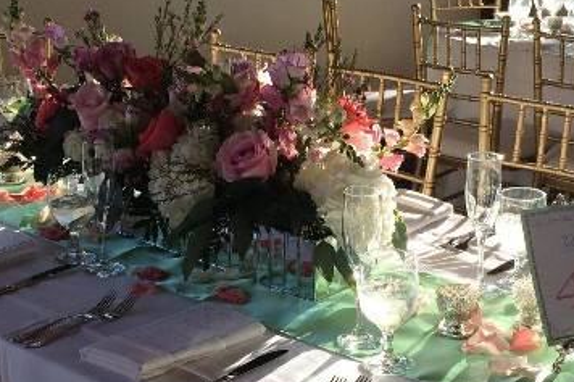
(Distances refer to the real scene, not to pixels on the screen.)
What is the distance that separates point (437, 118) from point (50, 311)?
1.22 m

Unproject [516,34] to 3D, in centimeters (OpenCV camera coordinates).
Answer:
(95, -64, 415)

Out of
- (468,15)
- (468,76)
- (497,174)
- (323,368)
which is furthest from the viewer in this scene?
(468,15)

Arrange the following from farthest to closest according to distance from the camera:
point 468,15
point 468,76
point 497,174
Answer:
1. point 468,15
2. point 468,76
3. point 497,174

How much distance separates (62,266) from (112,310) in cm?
25

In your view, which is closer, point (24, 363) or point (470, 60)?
point (24, 363)

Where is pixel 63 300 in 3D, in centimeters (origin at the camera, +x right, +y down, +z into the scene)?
(-36, 18, 165)

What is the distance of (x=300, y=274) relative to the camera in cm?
164

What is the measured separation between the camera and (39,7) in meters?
4.19

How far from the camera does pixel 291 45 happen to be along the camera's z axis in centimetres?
512

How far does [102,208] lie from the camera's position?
1.78 meters

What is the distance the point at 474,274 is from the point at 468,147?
2.03 m

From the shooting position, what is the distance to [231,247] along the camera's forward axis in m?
1.64

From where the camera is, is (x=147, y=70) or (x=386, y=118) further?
(x=386, y=118)

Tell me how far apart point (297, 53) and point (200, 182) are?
0.86ft

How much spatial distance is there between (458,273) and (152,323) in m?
0.55

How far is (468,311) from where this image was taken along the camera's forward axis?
1.50 metres

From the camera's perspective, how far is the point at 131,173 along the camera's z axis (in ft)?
5.78

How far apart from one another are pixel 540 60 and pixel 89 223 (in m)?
2.27

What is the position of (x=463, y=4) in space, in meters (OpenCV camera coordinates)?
(1.04, -1.10, 5.95)

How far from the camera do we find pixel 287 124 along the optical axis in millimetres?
1615

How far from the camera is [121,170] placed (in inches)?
69.1

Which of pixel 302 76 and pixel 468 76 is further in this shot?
pixel 468 76
